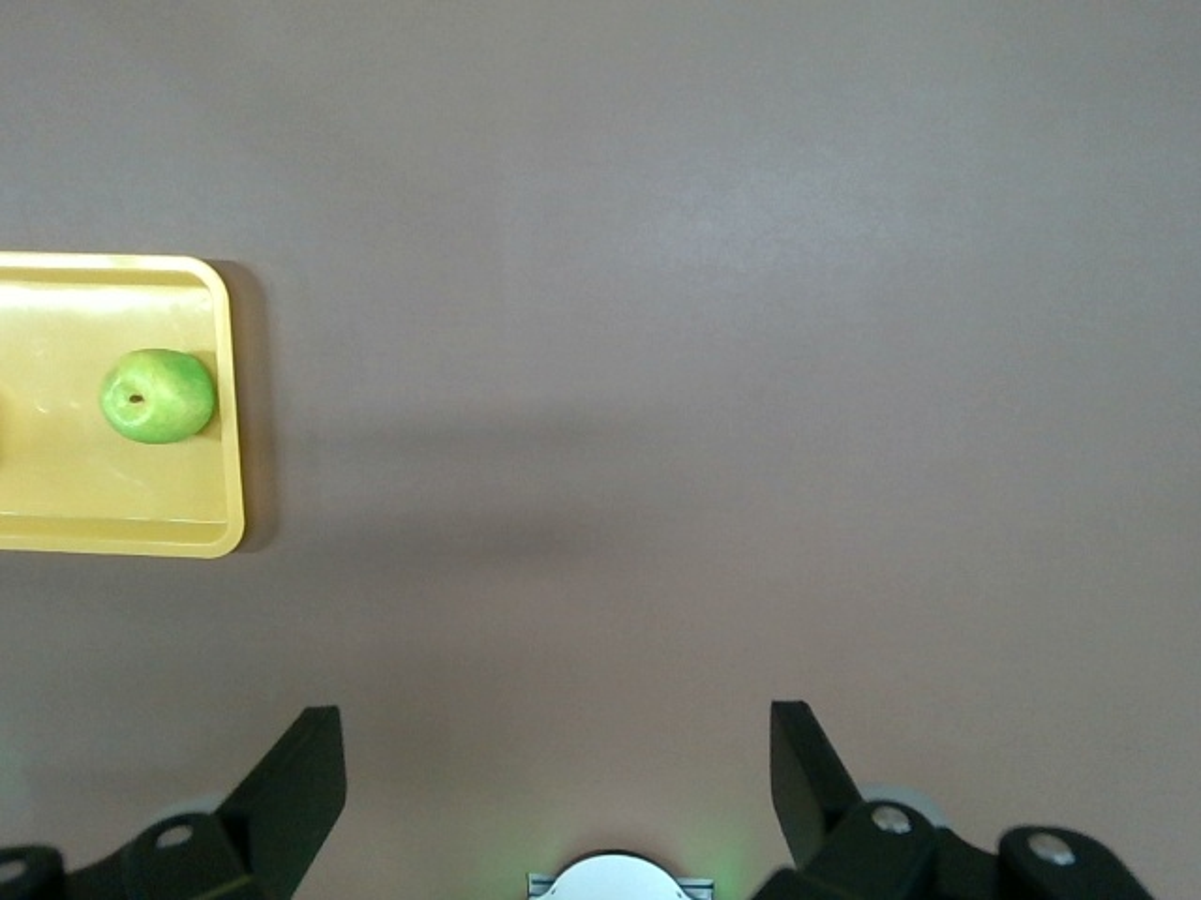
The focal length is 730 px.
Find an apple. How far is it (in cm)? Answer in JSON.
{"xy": [156, 396], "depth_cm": 57.0}
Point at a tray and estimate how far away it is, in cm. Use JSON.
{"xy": [113, 535], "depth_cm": 64.6}
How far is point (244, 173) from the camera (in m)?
0.608
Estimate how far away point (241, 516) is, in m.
0.635
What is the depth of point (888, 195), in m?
0.581
